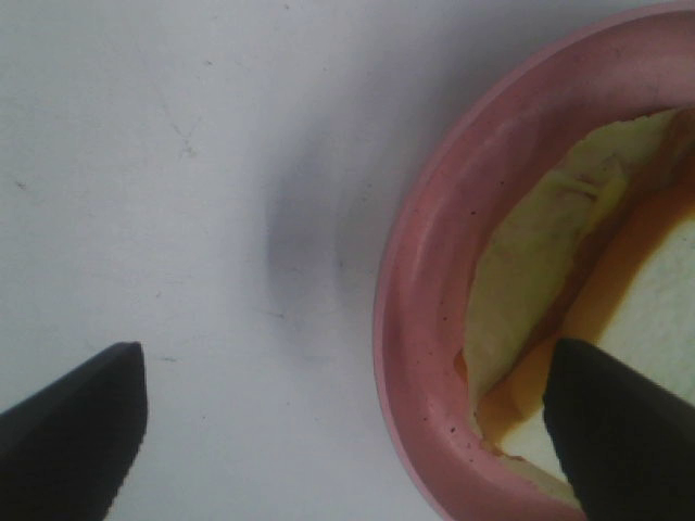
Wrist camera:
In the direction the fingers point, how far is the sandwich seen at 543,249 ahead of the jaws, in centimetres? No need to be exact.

7 centimetres

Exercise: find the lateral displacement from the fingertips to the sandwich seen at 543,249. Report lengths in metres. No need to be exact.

right 0.07 metres

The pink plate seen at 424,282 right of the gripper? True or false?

true

